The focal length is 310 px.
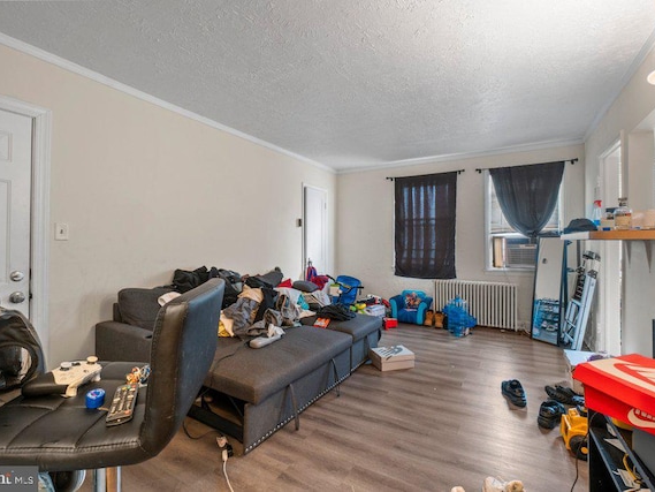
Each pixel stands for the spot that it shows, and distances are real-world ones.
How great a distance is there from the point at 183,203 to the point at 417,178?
3.52 meters

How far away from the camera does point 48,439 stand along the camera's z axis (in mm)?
833

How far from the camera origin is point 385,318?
4.74 m

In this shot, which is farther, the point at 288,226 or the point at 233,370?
the point at 288,226

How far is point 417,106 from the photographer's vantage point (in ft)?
9.95

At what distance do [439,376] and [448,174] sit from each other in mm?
3094

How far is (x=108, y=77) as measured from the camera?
250cm

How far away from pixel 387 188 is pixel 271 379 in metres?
4.13

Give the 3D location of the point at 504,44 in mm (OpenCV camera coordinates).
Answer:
(1173, -1333, 2063)

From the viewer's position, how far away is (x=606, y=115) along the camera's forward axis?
3.06 metres

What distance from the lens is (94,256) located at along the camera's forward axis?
246 centimetres

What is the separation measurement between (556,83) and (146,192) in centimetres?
364

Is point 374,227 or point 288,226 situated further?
point 374,227

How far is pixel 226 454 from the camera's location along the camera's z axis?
1.73m

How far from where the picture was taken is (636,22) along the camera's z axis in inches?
73.2

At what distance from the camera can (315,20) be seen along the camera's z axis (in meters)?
1.84

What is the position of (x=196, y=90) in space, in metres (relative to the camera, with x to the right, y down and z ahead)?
(-1.14, -1.35, 2.70)

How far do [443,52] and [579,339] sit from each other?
10.6 feet

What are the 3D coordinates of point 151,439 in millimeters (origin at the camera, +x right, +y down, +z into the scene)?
(-468, 514, 826)

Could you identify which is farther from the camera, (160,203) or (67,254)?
(160,203)

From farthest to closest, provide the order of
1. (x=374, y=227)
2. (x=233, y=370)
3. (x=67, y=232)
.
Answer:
(x=374, y=227), (x=67, y=232), (x=233, y=370)

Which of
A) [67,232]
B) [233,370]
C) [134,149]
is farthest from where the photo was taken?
[134,149]

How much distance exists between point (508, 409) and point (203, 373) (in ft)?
7.50
